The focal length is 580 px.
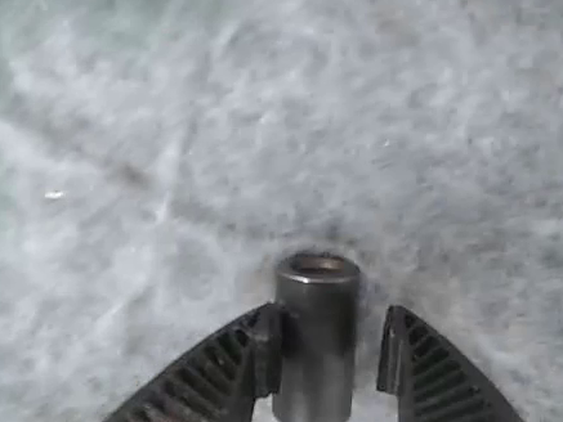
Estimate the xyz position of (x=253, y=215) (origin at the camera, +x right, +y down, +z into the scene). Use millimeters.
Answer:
(-6, 1, 129)

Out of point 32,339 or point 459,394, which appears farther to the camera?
point 32,339

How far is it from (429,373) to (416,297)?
28mm

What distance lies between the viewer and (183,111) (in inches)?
5.04

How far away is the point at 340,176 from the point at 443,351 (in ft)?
0.14

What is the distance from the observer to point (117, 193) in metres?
0.13

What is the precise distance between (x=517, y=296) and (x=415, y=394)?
0.04 m

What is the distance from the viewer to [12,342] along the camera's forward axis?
5.46 inches

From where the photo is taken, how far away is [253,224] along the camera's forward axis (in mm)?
129

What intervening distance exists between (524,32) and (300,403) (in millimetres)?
90

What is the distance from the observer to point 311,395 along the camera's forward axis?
0.392 ft

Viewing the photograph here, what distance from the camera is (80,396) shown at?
0.14 m

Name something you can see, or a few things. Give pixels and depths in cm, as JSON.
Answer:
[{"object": "black sleeve", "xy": [317, 349], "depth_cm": 11.6}]

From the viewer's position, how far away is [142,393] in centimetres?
9.8

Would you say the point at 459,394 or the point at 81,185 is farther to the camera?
the point at 81,185

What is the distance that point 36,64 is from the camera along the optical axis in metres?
0.13

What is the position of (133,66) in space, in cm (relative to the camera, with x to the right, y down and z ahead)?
(-3.1, -3.1, 12.8)
